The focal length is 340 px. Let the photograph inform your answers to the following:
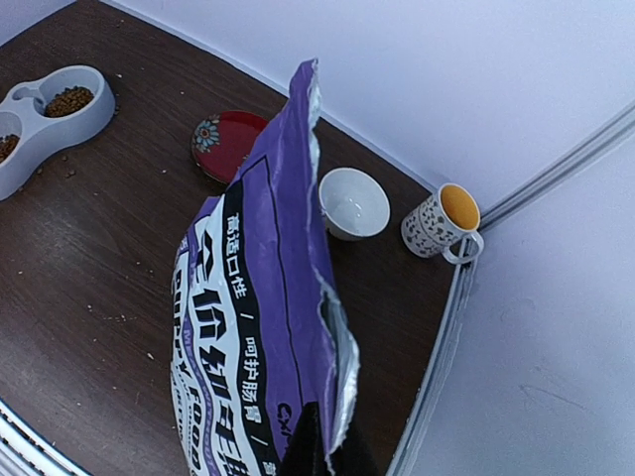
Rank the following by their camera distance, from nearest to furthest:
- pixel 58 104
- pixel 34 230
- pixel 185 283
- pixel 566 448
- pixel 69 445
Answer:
pixel 185 283 < pixel 566 448 < pixel 69 445 < pixel 34 230 < pixel 58 104

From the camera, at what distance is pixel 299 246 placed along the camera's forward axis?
3.97 inches

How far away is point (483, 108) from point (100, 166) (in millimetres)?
639

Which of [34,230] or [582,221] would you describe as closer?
[34,230]

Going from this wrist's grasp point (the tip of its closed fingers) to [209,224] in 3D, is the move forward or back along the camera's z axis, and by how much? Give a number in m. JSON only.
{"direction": "forward", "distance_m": 0.061}

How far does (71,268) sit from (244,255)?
38.6cm

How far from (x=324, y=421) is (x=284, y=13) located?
25.21 inches

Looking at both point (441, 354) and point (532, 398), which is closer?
point (532, 398)

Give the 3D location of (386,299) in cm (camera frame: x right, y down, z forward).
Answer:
(10.2, 10.2, 52.4)

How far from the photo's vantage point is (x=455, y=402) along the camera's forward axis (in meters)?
0.45

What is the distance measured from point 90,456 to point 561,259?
0.71 meters

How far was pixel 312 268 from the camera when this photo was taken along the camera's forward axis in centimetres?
9.0

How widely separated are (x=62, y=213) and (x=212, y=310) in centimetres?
40.8

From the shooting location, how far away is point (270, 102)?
2.002ft

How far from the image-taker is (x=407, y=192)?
2.101 ft

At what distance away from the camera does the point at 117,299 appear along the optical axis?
1.234 ft

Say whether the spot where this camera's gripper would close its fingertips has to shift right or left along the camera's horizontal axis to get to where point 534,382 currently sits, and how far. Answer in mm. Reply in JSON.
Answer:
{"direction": "right", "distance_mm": 276}

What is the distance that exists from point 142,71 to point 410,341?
68.8 cm

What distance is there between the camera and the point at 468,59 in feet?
1.51

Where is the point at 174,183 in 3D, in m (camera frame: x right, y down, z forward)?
(-0.224, -0.078, 0.472)

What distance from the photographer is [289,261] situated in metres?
0.11

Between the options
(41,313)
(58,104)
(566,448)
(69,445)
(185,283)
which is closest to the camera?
(185,283)

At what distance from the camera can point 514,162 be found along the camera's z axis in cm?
56.0

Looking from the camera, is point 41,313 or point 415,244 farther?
point 415,244

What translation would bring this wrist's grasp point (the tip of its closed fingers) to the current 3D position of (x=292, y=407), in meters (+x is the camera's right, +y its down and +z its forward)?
(-0.012, 0.004, 0.012)

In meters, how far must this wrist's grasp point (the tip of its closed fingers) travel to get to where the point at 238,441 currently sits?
0.06

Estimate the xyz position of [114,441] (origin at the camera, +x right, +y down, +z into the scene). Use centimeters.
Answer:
(-25.2, 25.0, 30.1)
